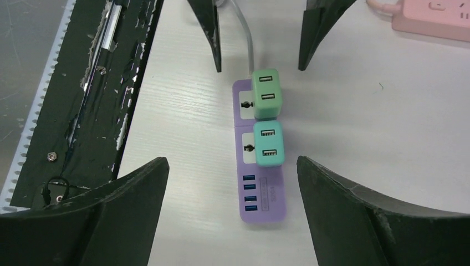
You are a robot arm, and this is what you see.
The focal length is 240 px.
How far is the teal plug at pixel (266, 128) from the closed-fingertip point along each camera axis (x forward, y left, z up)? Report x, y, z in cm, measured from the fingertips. [6.6, -3.1, 2.1]
